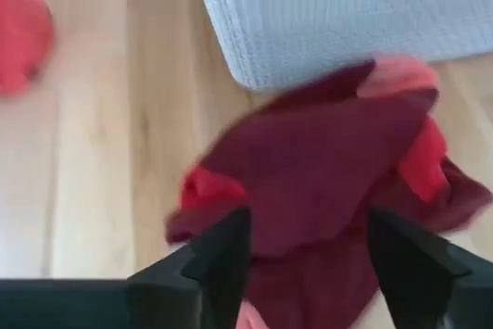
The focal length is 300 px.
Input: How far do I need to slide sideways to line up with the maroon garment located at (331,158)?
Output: 0.013 meters to the right to line up with the maroon garment located at (331,158).
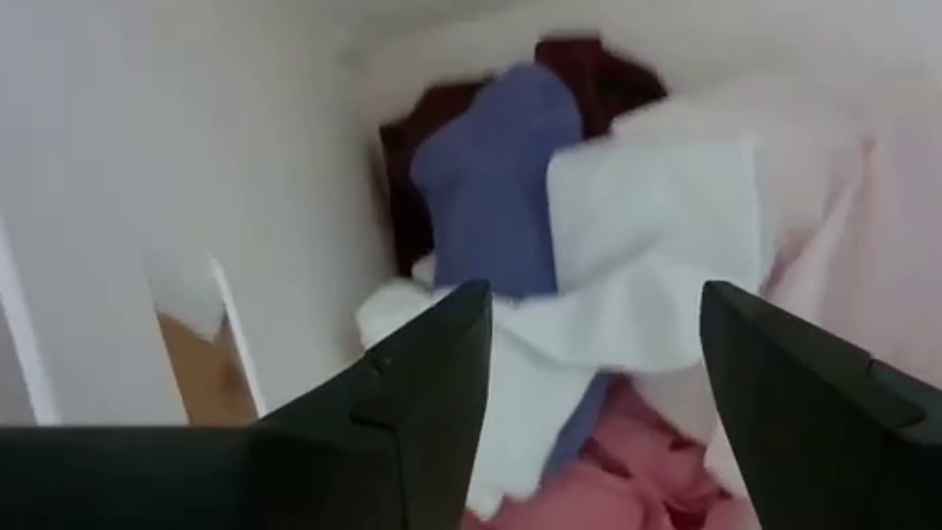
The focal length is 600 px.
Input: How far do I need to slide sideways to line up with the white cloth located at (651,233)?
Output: 0.027 meters to the right to line up with the white cloth located at (651,233).
